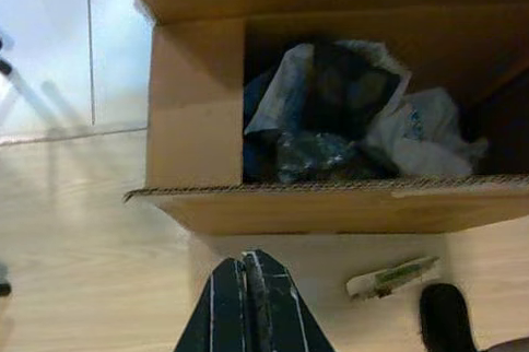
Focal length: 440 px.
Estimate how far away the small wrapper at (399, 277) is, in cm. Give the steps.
Real size ~ 14.0 cm
Edge pixels: (348, 293), (439, 266)
Apparent size = sqrt((439 - 348)**2 + (293 - 266)**2) = 95 px
Depth = focal length * real size / apparent size = 440 * 14.0 / 95 = 64.8 cm
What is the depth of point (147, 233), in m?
0.699
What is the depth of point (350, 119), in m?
0.435
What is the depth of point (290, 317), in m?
0.076
